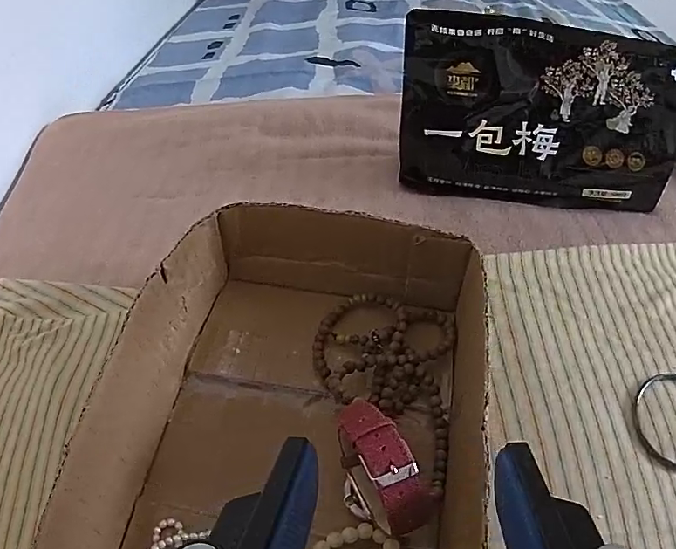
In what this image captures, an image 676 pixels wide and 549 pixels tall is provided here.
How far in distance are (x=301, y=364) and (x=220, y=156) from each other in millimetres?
267

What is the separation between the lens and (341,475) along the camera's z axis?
262mm

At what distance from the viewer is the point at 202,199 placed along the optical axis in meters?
0.45

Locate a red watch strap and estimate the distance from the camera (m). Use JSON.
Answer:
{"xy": [384, 463], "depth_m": 0.210}

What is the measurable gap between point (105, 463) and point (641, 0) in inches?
73.80

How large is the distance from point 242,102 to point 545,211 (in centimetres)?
34.7

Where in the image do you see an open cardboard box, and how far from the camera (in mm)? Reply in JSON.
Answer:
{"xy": [192, 380], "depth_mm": 304}

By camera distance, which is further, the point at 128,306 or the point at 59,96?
the point at 59,96

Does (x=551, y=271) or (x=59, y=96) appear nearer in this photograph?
(x=551, y=271)

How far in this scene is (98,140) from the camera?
20.68 inches

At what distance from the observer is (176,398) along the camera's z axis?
0.30m

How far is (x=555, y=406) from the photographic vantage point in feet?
0.94

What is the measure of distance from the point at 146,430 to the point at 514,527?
22.8 cm

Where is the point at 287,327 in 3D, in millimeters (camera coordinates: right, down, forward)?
(-31, 32, 330)

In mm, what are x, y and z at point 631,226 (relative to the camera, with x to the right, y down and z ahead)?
(251, -46, 415)

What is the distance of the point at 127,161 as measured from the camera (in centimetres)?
50.2

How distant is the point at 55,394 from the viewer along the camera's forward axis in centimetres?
29.7

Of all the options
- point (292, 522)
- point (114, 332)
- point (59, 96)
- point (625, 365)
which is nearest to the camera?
point (292, 522)

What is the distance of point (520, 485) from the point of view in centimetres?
9.0

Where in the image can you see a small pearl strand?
(161, 545)

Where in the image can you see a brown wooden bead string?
(384, 345)
